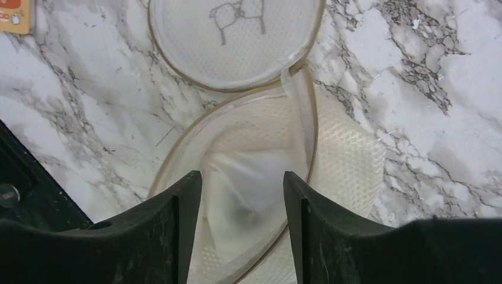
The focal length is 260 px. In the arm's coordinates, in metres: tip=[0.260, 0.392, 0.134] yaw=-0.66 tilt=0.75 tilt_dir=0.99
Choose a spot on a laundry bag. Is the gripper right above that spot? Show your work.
Laundry bag: at (234, 45)
Going straight down, the gripper lands at: (245, 165)
Gap right in the picture: about -0.015 m
Gap up in the picture: about 0.096 m
Picture right, in the arm's axes = (cos(yaw), sin(yaw)) = (cos(-0.66), sin(-0.66)) = (0.790, -0.613)
Picture up, in the arm's axes = (-sin(yaw), cos(yaw)) = (0.613, 0.790)
Move = gap right * picture right + gap up * picture up = -0.015 * (0.790, -0.613) + 0.096 * (0.613, 0.790) = (0.047, 0.085) m
Goal = tip + move = (0.260, 0.392) + (0.047, 0.085) = (0.307, 0.477) m
Length of the move = sqrt(0.047^2 + 0.085^2) = 0.097 m
Lined up (within 0.02 m)? 0.097 >= 0.02, so no
